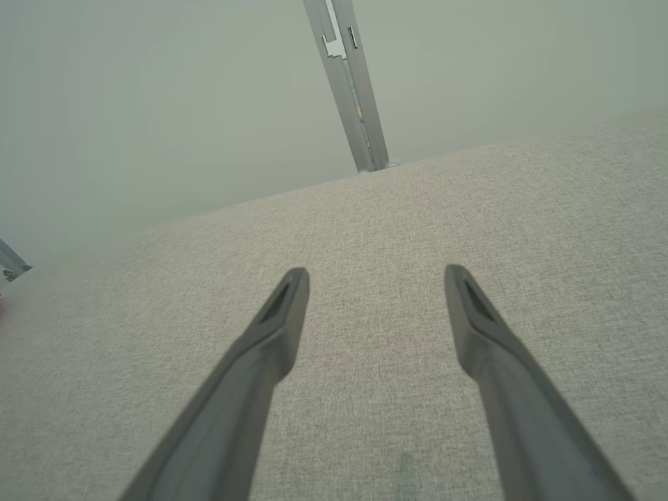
Query: Which of the two, the spot at 71,444 or the pale wall at 127,104, is further from the camera? Answer in a sentence.
Result: The farther one is the pale wall at 127,104.
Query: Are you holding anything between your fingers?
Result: No, there's nothing gripped between my fingers.
Query: What's the range from the camera to the slanted metal post at 350,83? Tell me briefly.
Result: Roughly 64.8 cm.
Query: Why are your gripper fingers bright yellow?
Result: They're grey, not yellow.
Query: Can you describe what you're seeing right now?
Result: My two grey gripper fingers are open over a speckled, light-coloured surface, with a metal post standing at its far edge in front of a pale background.
